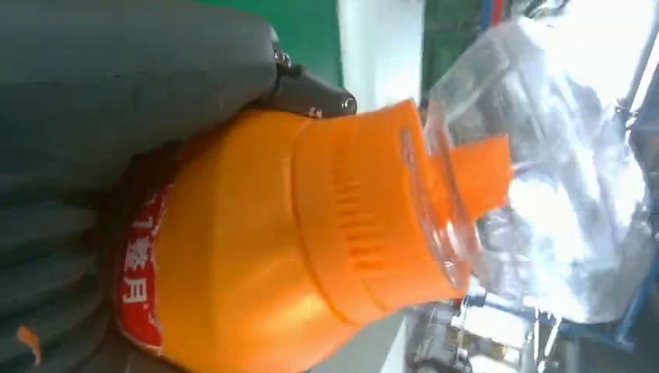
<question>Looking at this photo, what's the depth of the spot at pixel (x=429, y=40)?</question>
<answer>The depth is 195cm.</answer>
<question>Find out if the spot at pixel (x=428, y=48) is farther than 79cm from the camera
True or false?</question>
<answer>True</answer>
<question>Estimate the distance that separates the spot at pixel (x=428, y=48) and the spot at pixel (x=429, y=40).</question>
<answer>Just about 5cm.</answer>
